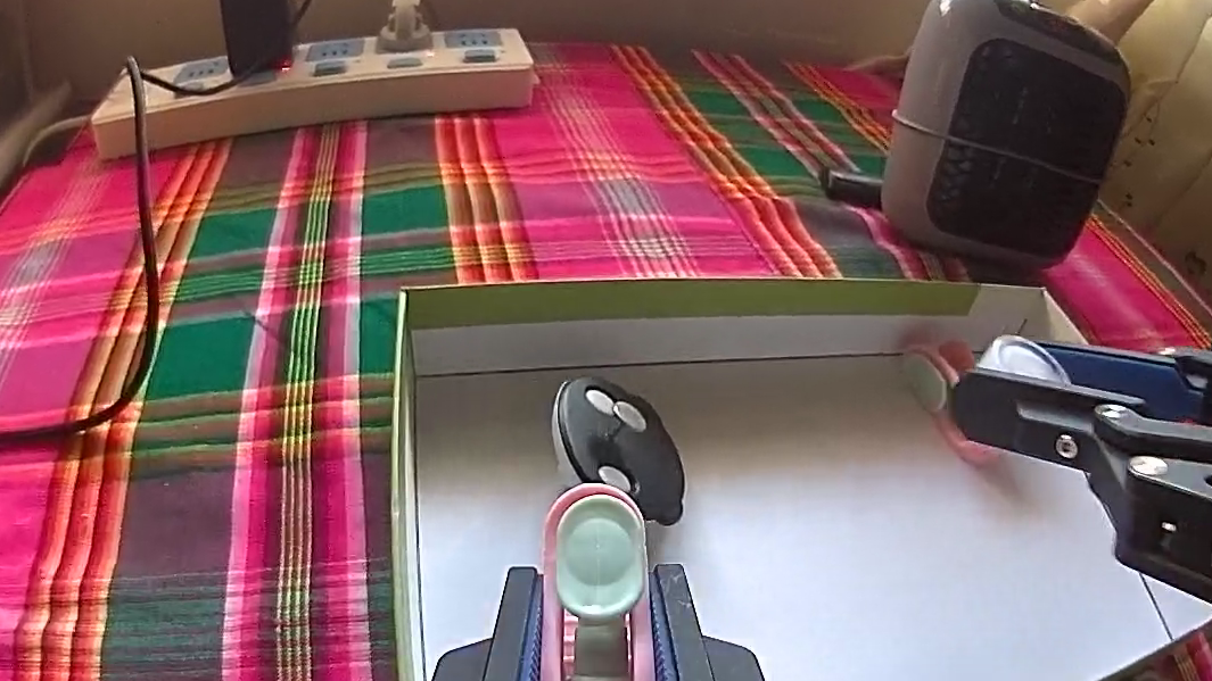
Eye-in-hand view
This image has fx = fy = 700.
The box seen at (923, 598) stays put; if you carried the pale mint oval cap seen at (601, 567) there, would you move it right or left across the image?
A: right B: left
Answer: A: right
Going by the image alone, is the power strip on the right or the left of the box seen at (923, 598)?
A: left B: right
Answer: A: left
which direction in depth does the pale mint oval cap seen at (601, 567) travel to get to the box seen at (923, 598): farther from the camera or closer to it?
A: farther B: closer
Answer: A: farther
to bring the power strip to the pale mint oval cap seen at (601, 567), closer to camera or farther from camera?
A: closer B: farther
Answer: A: closer
